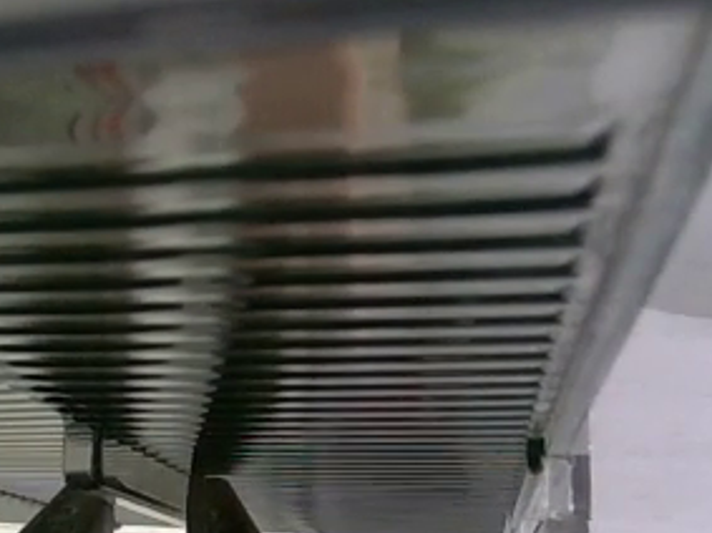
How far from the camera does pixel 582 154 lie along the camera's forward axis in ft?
0.188

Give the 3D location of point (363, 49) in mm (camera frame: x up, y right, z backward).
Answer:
(10, 0, -48)

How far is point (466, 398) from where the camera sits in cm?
10.2

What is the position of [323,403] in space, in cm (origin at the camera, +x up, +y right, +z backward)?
(-1.5, -0.4, -10.6)

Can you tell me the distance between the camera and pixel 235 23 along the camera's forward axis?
4.6cm

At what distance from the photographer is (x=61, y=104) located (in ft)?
0.169

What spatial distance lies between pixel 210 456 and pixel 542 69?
10.1 cm

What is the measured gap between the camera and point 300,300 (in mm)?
77

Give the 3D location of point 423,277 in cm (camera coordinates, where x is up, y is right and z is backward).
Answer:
(-0.1, 0.5, -7.3)

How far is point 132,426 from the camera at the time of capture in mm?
121

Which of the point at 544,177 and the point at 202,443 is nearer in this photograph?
the point at 544,177

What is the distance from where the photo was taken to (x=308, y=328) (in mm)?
83

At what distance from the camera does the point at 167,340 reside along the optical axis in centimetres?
8.7

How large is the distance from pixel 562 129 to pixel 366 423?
0.066 m

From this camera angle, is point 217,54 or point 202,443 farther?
point 202,443

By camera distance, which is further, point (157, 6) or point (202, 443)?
point (202, 443)

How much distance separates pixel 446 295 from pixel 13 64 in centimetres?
3.9

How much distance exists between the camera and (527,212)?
6.4 centimetres
